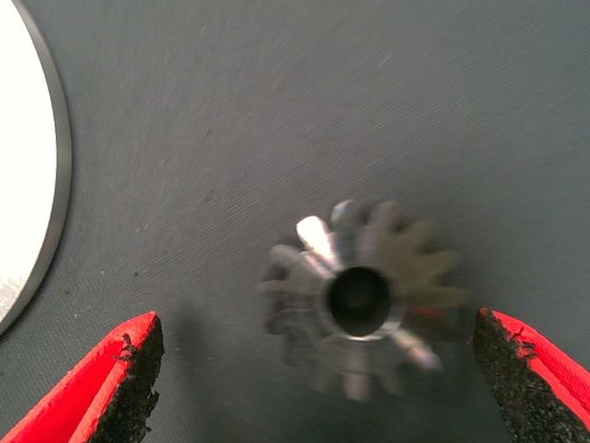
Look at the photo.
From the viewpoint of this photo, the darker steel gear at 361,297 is 0.100 meters away.
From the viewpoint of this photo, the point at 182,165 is 0.112 meters away.
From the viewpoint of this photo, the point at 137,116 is 0.111 meters away.
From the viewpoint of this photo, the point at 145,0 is 0.110 meters away.
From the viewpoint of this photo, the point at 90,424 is 0.063 meters away.
